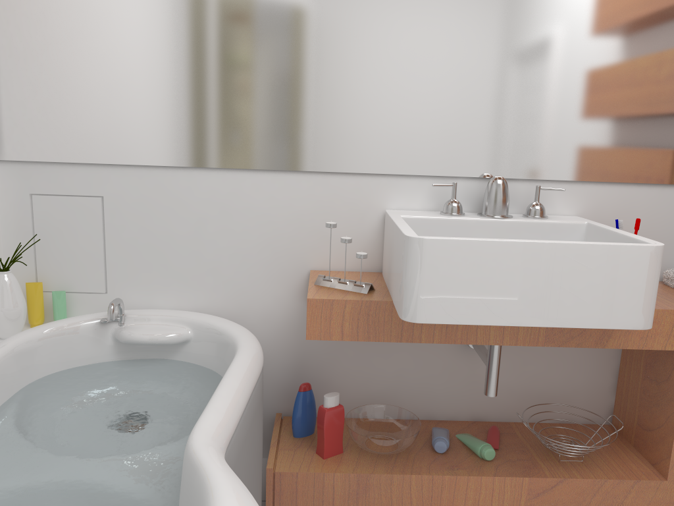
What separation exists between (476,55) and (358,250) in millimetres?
733

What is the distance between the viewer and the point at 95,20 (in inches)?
71.5

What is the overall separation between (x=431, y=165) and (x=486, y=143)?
0.19 metres

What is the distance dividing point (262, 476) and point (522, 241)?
122 centimetres

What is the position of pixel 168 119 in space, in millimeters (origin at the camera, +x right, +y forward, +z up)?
(-541, 1879, 429)

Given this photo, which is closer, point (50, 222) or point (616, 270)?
point (616, 270)

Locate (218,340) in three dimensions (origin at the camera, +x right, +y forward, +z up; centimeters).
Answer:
(-37, 181, -27)

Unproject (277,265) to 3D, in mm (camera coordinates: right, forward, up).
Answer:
(-203, 1987, -41)

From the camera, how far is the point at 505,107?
1.89 meters

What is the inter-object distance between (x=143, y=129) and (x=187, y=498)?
1.24 meters

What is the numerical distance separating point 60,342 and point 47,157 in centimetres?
61

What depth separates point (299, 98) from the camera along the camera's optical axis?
73.7 inches

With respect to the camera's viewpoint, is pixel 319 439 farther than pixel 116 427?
Yes

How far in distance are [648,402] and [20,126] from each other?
2213 mm

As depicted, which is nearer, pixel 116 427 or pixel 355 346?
pixel 116 427

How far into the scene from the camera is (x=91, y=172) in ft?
6.29

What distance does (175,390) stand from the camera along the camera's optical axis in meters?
1.66

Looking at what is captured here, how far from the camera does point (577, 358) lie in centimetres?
207

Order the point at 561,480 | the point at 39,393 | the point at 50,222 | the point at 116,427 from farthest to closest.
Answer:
the point at 50,222, the point at 561,480, the point at 39,393, the point at 116,427

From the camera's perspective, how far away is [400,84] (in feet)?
6.14

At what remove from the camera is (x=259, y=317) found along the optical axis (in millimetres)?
2023

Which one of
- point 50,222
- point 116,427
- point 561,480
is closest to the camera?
point 116,427

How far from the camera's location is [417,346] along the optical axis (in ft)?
6.74
